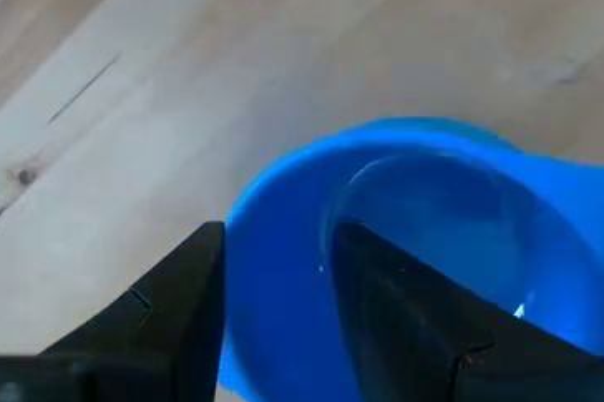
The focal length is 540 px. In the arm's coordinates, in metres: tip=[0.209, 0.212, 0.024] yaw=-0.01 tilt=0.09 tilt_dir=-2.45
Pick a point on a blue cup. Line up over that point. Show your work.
Blue cup: pixel (473, 200)
Spot straight below the gripper: (284, 171)
Offset right in the picture ≈ 0.048 m
Offset up in the picture ≈ -0.005 m
Picture right, in the arm's axes = (cos(yaw), sin(yaw)) = (cos(-0.01), sin(-0.01)) = (1.000, -0.010)
Picture up, in the arm's axes = (-sin(yaw), cos(yaw)) = (0.010, 1.000)
Move = offset right × picture right + offset up × picture up = 0.048 × (1.000, -0.010) + (-0.005) × (0.010, 1.000) = (0.048, -0.005) m
Goal = tip + move = (0.209, 0.212) + (0.048, -0.005) = (0.257, 0.207) m
Length of the move = √(0.048² + (-0.005)²) = 0.048 m
Lined up already (within 0.02 m)? 0.048 ≥ 0.02, so no
